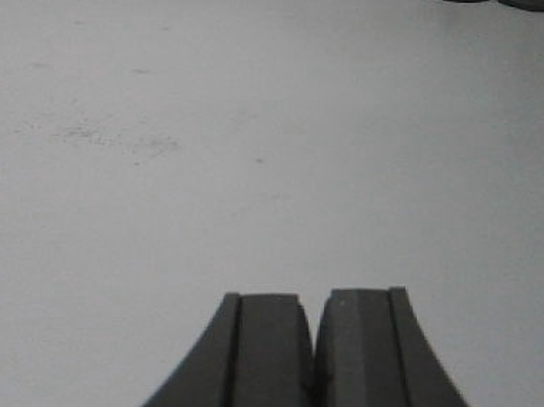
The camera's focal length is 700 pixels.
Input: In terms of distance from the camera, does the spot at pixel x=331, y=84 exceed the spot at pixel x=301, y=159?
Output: Yes.
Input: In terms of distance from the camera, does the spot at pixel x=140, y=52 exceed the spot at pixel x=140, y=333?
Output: Yes.
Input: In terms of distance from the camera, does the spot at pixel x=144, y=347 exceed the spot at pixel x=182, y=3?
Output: No.
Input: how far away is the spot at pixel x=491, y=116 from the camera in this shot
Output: 7.2 ft.
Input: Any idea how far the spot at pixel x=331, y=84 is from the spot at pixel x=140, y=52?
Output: 2.4 ft.
